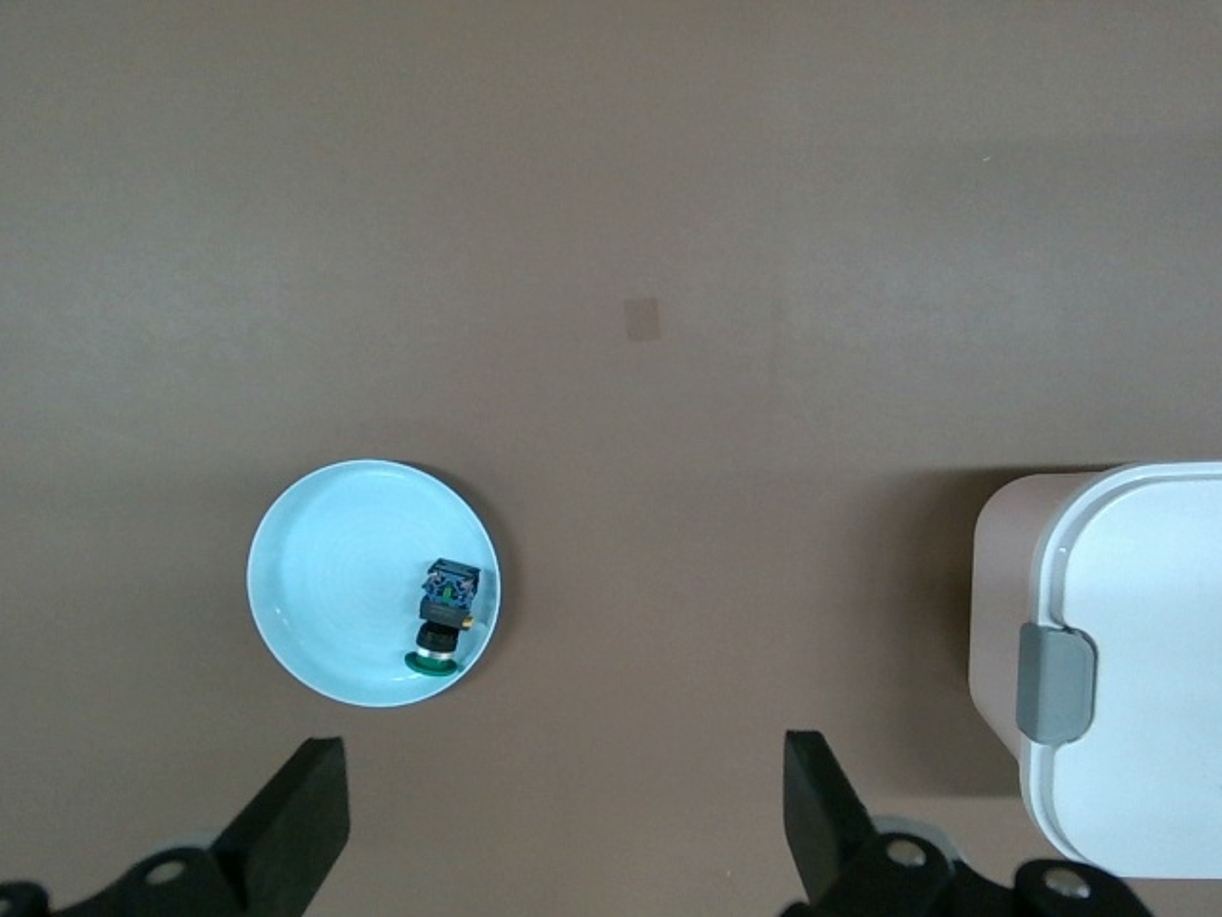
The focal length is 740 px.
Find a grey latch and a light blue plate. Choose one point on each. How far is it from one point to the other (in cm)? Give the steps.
Grey latch: at (1054, 658), depth: about 39.3 cm
Light blue plate: at (350, 539), depth: about 54.7 cm
Difference in the image plane: about 43.5 cm
Depth difference = 54.7 - 39.3 = 15.4 cm
Straight-line distance = sqrt(difference in the image plane^2 + depth difference^2) = sqrt(43.5^2 + 15.4^2) = 46.1 cm
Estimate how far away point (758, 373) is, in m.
0.53
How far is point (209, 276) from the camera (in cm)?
52.8
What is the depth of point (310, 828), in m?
0.13
